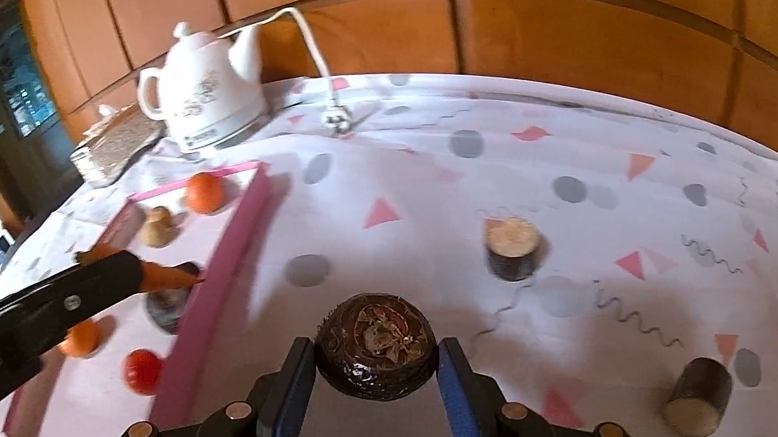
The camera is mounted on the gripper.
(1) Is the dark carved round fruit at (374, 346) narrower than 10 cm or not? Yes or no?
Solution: Yes
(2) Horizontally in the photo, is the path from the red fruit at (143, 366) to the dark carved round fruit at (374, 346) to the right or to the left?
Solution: Right
